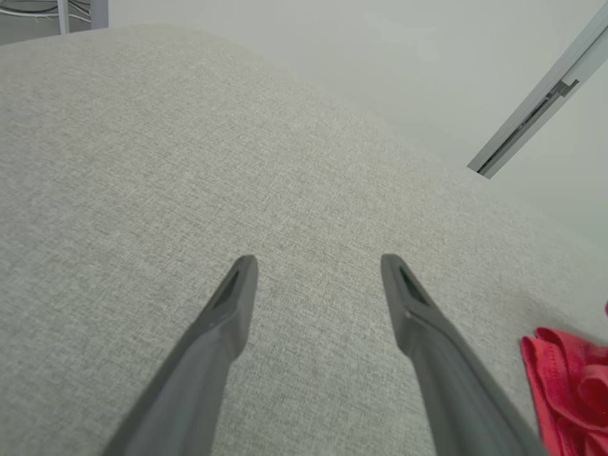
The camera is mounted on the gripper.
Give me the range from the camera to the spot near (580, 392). about 15 centimeters
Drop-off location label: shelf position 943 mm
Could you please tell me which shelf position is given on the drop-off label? 943 mm
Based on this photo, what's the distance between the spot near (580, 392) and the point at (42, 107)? about 36 centimeters
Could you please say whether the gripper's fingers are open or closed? The gripper's fingers are open, with a clear gap between them.
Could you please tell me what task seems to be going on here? Probably handling or folding cloth
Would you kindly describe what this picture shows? Two dark gripper fingers reach over a speckled grey surface, with a red cloth at the lower right and a pale panel and a metal strip behind.
